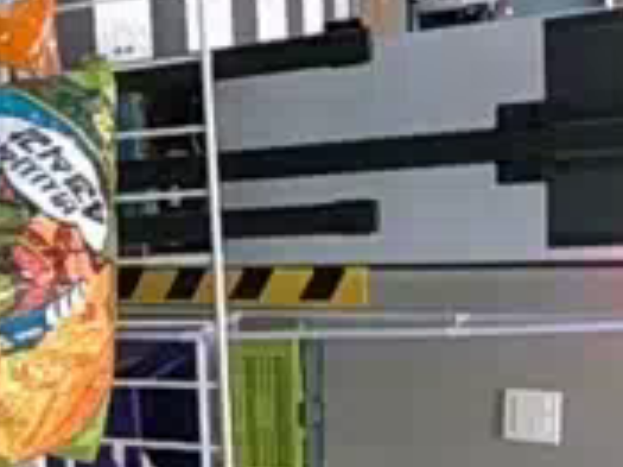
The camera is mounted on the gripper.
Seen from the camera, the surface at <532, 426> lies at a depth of 192 cm.
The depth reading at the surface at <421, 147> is 119 cm.
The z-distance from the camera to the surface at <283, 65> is 149 cm.
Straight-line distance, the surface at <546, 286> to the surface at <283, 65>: 86 cm.
